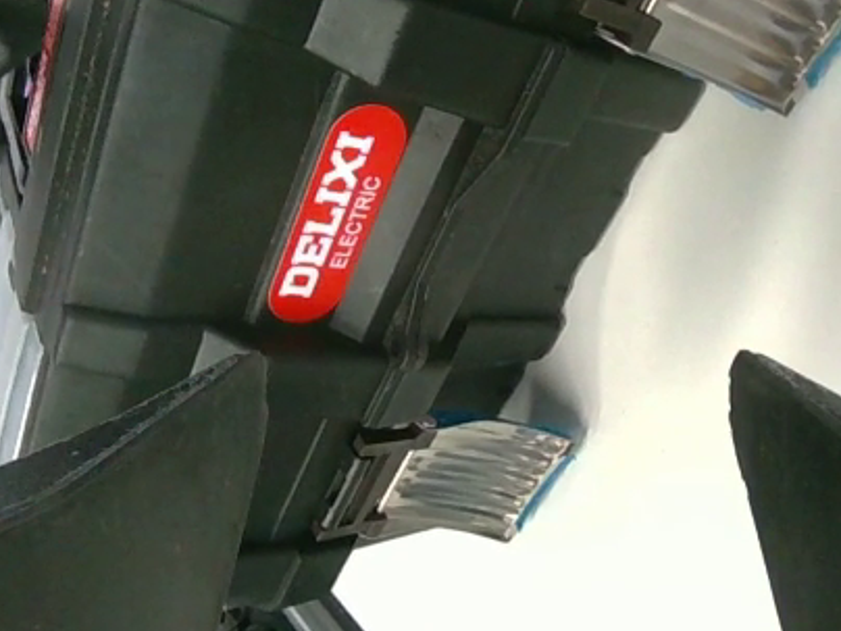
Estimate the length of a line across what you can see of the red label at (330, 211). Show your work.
Physical size ~ 2.3 cm
Edges: (305, 201), (371, 227)
Size in the image = sqrt((371 - 305)**2 + (227 - 201)**2) = 71 px
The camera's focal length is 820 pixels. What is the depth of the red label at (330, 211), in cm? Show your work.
Distance = focal length * physical size / size in the image = 820 * 2.3 / 71 = 26.6 cm
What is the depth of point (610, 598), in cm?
35.6
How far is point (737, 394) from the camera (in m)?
0.146
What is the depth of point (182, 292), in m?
0.249
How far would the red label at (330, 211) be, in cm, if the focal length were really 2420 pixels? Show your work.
Distance = focal length * physical size / size in the image = 2420 * 2.3 / 71 = 78.4 cm
